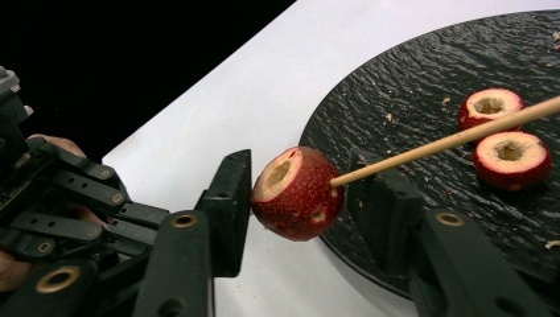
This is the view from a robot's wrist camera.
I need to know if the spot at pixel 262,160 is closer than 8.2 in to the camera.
nope
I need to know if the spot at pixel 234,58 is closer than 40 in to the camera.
yep
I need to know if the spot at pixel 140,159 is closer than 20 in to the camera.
yep
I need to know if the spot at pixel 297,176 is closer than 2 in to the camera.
nope
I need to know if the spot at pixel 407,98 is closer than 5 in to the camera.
nope
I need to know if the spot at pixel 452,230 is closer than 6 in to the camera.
yep
